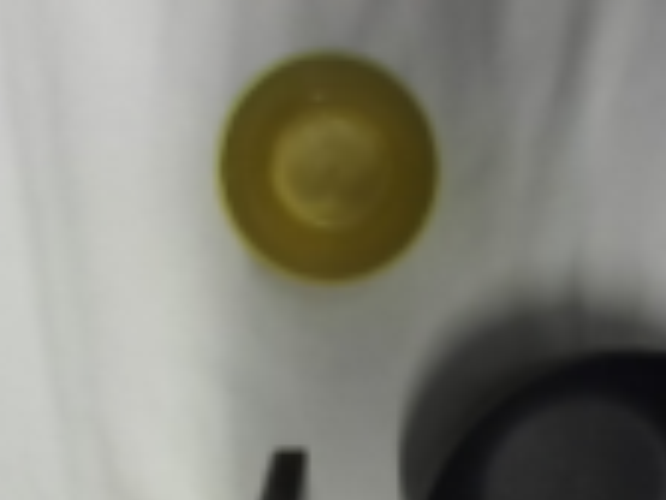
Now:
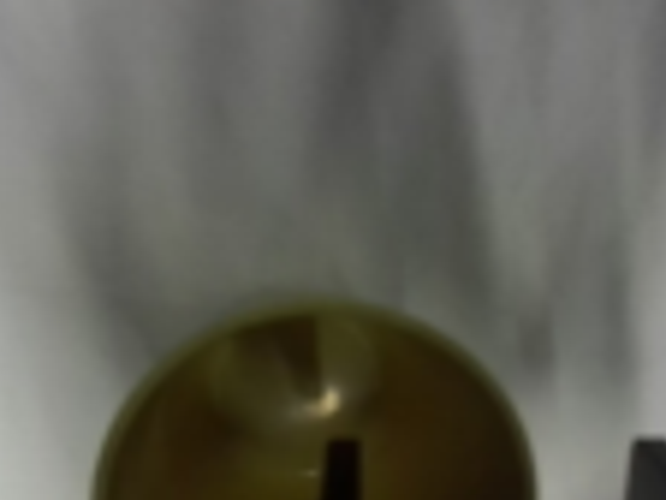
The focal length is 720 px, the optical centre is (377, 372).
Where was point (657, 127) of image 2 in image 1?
[573, 40]
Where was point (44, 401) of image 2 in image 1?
[179, 159]
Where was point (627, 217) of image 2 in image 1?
[549, 95]
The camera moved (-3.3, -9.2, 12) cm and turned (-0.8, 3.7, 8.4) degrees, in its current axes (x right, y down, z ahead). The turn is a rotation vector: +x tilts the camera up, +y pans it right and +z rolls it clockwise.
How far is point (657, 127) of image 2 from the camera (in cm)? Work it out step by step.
In image 1: (573, 40)
Lens distortion: small
Corrected for the turn = (573, 40) rotated by (0.8, -3.7, -8.4) degrees = (475, 11)
Disparity in x = 475 - 657 = -182 px
Pixels from centre = 475 - 377 = 98 px
Depth = (focal length · move right - pixels from centre · move ahead) / disparity = (720 · (-3.3) - 98 · 12) / (-182) = (-2376 - 1176) / (-182) = -3552 / (-182) = 19.5 cm
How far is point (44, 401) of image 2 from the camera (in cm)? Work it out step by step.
In image 1: (179, 159)
Lens distortion: small
Corrected for the turn = (179, 159) rotated by (0.8, -3.7, -8.4) degrees = (96, 179)
Disparity in y = 179 - 401 = -222 px
Pixels from centre = 179 - 372 = -193 px
Depth = (focal length · move down - pixels from centre · move ahead) / disparity = (720 · (-9.2) - (-193) · 12) / (-222) = (-6624 - (-2316)) / (-222) = -4308 / (-222) = 19.4 cm
